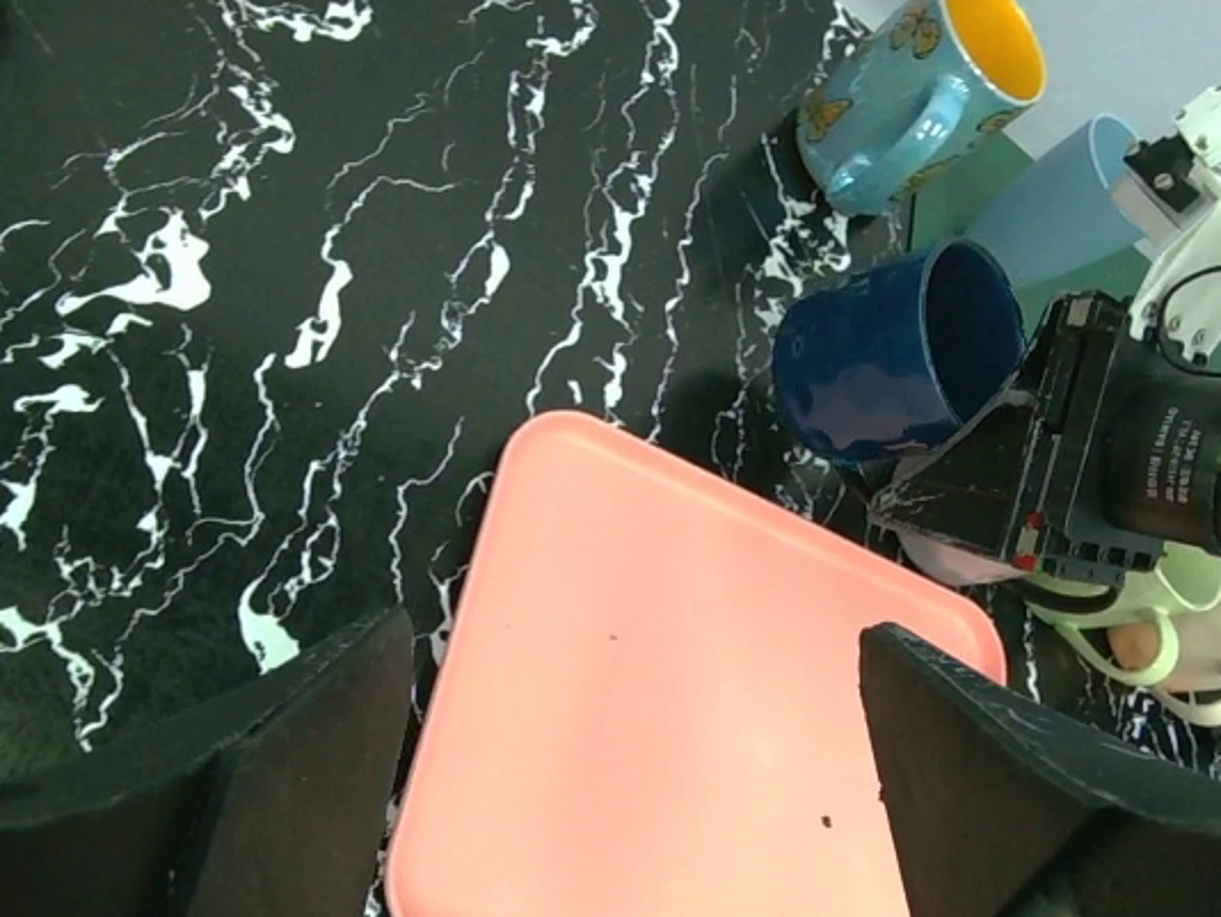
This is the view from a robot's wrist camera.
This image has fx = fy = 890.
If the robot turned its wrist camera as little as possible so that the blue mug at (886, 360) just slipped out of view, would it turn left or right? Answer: Left
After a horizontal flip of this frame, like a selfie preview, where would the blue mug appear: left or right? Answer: Left
